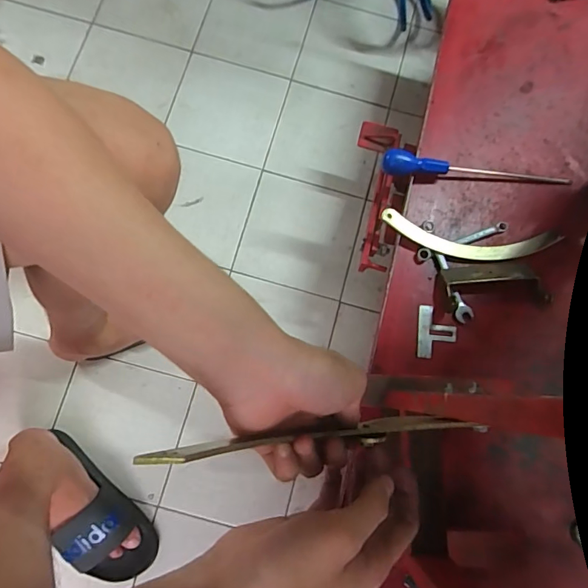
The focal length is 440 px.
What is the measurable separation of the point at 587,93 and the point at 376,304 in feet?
1.46

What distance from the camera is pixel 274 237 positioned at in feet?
2.56

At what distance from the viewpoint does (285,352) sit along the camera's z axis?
0.804ft

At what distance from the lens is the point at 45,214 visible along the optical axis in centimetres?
22.7

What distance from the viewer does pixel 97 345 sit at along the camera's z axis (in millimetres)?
634

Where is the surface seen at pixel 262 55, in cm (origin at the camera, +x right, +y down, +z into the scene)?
(-6.2, -46.2, 84.9)

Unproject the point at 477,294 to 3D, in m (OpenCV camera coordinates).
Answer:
(0.248, 0.001, 0.593)

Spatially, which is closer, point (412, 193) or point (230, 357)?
point (230, 357)

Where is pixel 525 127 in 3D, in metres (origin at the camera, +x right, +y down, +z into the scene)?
(0.336, -0.242, 0.637)

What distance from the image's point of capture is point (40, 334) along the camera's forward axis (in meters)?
0.73

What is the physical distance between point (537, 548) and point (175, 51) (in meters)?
1.00

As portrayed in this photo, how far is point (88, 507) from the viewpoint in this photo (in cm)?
63.1

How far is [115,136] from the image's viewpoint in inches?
11.02

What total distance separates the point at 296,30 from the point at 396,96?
23.7 centimetres

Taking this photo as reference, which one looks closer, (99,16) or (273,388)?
(273,388)

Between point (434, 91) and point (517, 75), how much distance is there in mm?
127

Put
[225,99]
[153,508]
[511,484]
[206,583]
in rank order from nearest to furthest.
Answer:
1. [206,583]
2. [511,484]
3. [153,508]
4. [225,99]

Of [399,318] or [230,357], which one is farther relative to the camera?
[399,318]

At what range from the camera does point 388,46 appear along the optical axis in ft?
2.78

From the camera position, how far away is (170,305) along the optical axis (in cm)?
23.9

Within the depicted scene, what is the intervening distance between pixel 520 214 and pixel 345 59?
0.47 metres

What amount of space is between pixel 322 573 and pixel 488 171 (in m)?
0.56

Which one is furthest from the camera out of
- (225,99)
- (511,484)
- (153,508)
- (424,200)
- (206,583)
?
(225,99)
